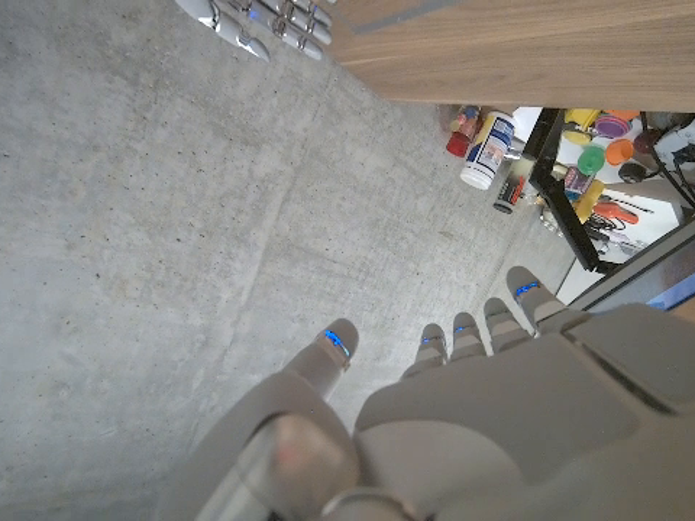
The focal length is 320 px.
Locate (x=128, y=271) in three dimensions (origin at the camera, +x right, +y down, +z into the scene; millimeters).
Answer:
(-538, 28, 870)

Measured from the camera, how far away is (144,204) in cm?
84.3

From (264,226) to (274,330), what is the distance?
339 millimetres

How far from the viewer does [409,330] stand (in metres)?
1.463

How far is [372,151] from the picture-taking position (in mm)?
1073

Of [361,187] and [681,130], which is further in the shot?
[361,187]

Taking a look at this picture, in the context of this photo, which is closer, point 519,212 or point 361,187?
point 361,187

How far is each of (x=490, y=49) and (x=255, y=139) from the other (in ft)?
2.017

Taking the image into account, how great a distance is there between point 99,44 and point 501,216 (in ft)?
4.881

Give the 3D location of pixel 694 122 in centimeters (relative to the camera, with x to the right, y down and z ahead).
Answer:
(57.7, -21.3, 47.9)

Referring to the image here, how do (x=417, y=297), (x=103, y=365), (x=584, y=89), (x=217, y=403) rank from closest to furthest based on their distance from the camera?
(x=584, y=89) < (x=103, y=365) < (x=217, y=403) < (x=417, y=297)

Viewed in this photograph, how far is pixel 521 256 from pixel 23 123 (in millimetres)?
1908

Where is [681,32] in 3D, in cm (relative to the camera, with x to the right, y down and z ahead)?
(35.5, -22.3, 31.2)

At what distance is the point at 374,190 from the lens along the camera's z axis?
112.2 cm

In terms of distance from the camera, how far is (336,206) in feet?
3.535

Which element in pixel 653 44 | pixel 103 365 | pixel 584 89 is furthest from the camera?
pixel 103 365

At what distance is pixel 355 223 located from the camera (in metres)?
1.134

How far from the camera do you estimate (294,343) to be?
1.182 meters

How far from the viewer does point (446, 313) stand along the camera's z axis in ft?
5.090

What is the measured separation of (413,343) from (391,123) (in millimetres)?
917

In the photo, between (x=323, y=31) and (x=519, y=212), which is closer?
(x=323, y=31)

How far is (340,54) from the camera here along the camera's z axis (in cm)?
88.1

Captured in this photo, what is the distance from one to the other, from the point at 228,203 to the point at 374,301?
640 mm
